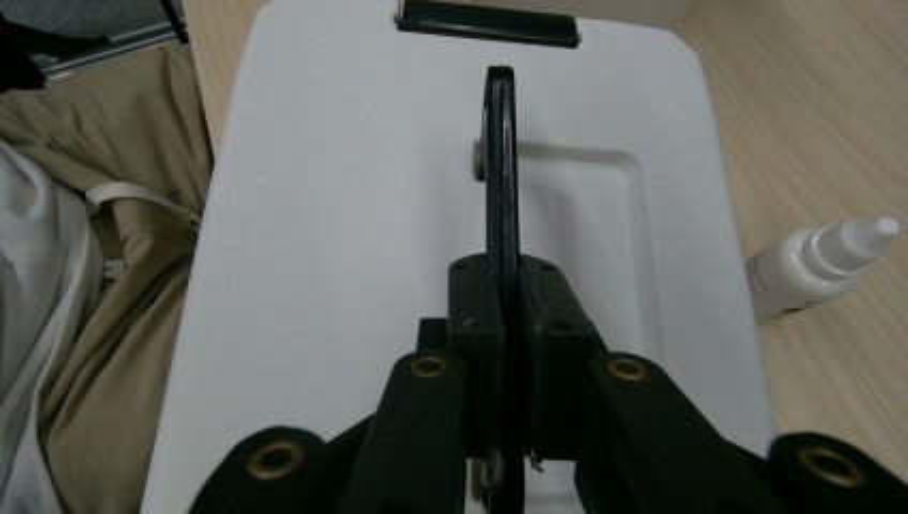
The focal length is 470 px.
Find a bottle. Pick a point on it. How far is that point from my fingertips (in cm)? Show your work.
Where the fingertips would meet: at (490, 284), depth: about 11.2 cm
Bottle: at (806, 270), depth: about 18.3 cm
Ahead = object depth - fingertip depth = 18.3 - 11.2 = 7.1 cm
Right of the fingertips: about 13.1 cm
Down from the fingertips: about -0.1 cm
Distance = sqrt(ahead^2 + right^2 + down^2) = sqrt(7.1^2 + 13.1^2 + (-0.1)^2) = 14.9 cm
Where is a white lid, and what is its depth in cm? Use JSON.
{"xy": [849, 243], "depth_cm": 16.4}
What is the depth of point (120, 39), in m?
1.184
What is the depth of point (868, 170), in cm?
25.3
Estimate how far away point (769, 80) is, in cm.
27.7
